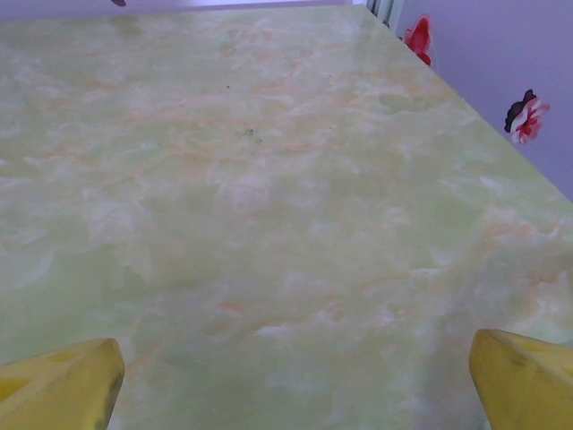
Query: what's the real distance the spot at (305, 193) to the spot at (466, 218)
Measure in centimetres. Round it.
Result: Roughly 10 centimetres.
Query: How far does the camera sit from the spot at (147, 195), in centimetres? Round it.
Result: About 20 centimetres from the camera.
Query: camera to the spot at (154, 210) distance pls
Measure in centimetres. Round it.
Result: It's about 20 centimetres away.
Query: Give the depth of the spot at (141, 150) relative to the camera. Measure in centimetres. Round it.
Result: 23 centimetres or so.
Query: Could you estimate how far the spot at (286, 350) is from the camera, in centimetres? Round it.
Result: About 15 centimetres from the camera.
